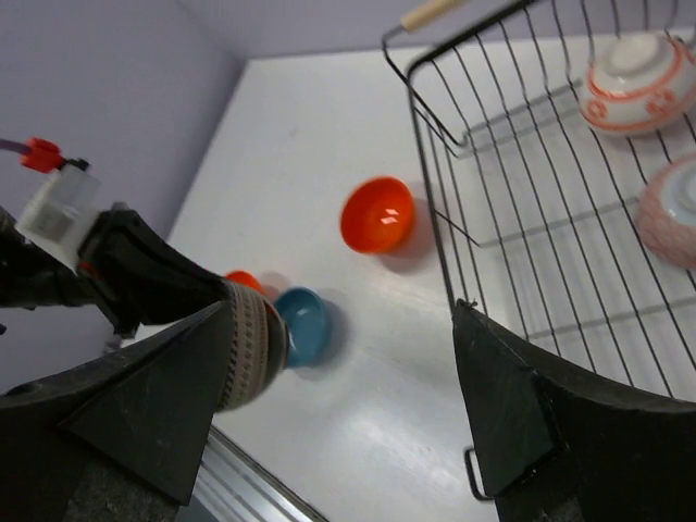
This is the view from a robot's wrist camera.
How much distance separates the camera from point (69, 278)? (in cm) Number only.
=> 34.4
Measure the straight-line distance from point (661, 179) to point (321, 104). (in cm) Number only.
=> 57.1
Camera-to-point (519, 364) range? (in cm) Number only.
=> 9.0
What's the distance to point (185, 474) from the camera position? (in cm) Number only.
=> 11.0
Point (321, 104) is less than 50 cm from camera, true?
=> no
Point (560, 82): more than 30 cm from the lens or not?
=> yes
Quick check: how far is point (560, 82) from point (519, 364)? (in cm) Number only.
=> 56.8
